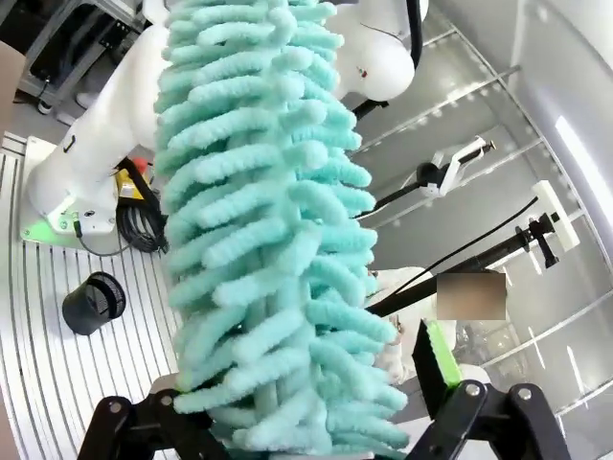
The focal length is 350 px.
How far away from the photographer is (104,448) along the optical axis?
67 mm

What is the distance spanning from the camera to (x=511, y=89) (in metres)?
2.142

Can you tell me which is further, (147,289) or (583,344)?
(583,344)

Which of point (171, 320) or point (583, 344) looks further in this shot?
point (583, 344)

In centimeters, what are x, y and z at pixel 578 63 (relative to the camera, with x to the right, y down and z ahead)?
(148.5, -93.6, 128.8)

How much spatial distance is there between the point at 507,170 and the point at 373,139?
40.06 inches

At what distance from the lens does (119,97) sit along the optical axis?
43.8cm

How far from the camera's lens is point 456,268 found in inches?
13.68

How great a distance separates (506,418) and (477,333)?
95.71 inches

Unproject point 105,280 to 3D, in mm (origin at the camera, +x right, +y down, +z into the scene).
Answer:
(-337, 75, 509)

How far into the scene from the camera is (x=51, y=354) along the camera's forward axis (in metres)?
0.425

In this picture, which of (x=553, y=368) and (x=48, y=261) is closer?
(x=48, y=261)

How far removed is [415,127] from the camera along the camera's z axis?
7.835ft

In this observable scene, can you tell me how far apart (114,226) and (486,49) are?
275.7cm

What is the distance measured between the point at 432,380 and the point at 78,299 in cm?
56.1

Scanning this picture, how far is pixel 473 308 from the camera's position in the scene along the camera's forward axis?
1.205 metres

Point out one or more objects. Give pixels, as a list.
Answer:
- fluff (268, 220)

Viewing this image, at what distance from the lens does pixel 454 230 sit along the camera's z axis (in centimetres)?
223.3
